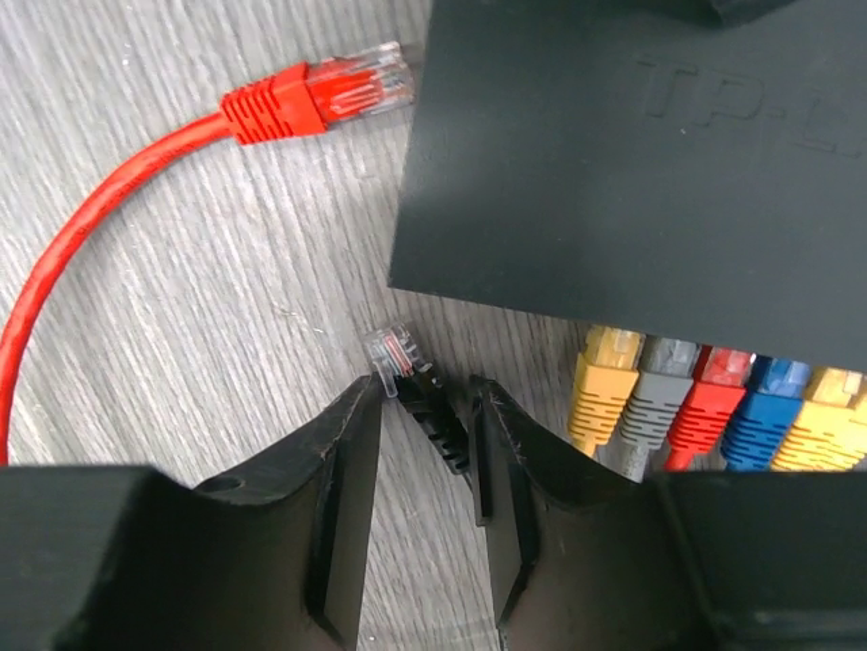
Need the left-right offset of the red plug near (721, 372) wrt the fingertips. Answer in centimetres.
right by 7.3 centimetres
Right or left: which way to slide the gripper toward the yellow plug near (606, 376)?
right
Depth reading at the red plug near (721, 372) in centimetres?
13.0 centimetres
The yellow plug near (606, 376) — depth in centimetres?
12.9 centimetres
